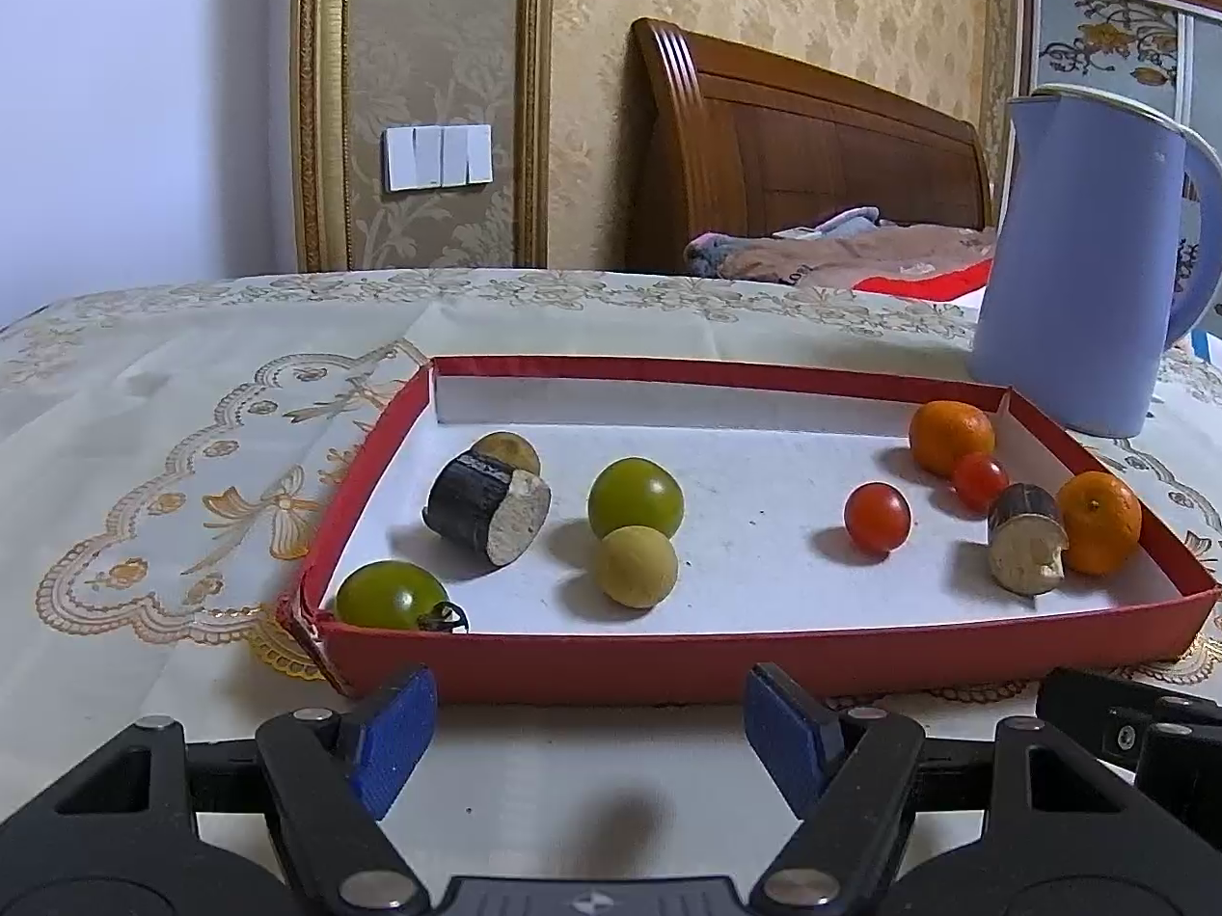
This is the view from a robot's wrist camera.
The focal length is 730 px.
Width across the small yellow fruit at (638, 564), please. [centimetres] 2.7 cm
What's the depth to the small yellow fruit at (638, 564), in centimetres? 22.8 cm
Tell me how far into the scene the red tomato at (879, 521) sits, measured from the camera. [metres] 0.258 m
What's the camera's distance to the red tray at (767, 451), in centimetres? 33.9 cm
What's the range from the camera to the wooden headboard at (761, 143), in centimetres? 130.0 cm
